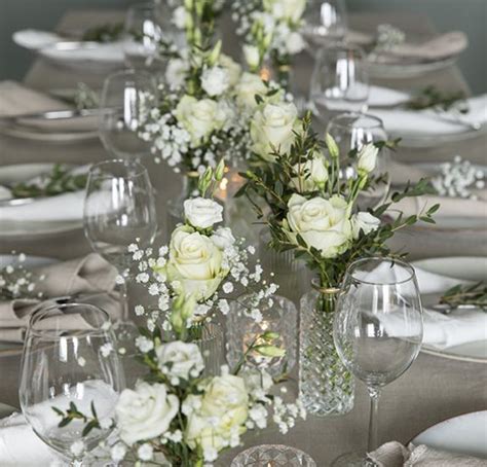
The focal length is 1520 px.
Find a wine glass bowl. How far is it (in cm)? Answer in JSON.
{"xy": [69, 375], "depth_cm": 132.2}
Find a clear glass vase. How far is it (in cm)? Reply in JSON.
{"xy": [322, 357], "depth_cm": 155.3}
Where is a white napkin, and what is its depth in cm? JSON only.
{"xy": [69, 55], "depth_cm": 257.2}
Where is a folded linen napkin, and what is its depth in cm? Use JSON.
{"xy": [415, 49], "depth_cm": 258.8}
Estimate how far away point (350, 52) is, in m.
2.138
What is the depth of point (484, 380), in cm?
161.1
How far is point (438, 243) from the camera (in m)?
1.913
